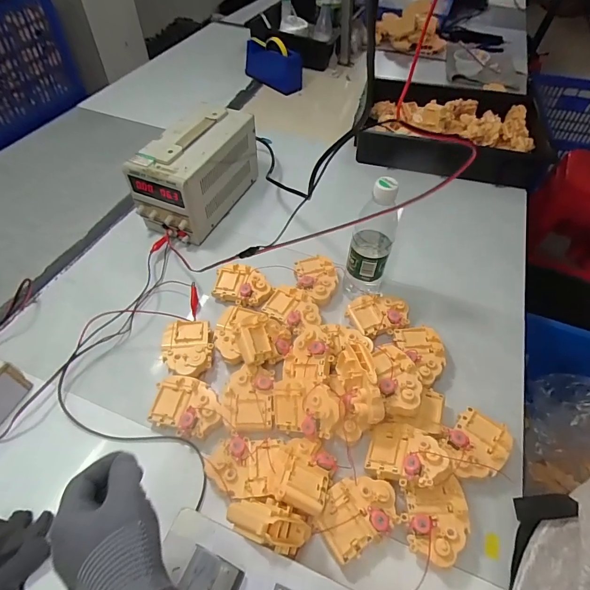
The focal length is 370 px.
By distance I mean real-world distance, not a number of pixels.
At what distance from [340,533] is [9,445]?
0.43 m

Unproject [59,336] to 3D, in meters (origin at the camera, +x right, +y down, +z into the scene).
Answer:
(-0.399, 0.071, 0.636)

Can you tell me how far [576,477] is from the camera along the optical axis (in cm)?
69.2

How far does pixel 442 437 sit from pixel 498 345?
8.31 inches

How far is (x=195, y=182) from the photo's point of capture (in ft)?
2.14

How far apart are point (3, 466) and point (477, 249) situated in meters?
0.88

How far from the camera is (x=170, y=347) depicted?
22.11 inches

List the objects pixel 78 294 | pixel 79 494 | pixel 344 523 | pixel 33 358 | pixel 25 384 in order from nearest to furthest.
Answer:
1. pixel 79 494
2. pixel 344 523
3. pixel 25 384
4. pixel 33 358
5. pixel 78 294

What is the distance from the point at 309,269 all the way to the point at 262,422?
28.1 centimetres

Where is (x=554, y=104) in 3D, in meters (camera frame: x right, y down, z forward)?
(1.563, -1.146, 2.259)

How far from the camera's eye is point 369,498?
17.25 inches

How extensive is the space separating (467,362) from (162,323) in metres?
0.49

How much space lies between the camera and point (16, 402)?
523 millimetres

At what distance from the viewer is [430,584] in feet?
1.33

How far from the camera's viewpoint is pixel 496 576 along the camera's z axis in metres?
0.42

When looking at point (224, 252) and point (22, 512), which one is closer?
point (22, 512)

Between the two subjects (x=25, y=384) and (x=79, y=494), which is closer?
(x=79, y=494)

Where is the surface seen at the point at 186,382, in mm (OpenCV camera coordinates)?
(-151, 121, 522)

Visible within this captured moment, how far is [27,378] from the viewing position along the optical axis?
1.788 feet

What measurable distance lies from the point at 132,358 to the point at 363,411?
360 millimetres

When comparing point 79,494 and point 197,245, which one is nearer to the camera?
point 79,494

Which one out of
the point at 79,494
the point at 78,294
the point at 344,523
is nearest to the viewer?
the point at 79,494

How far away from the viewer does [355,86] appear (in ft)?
4.03
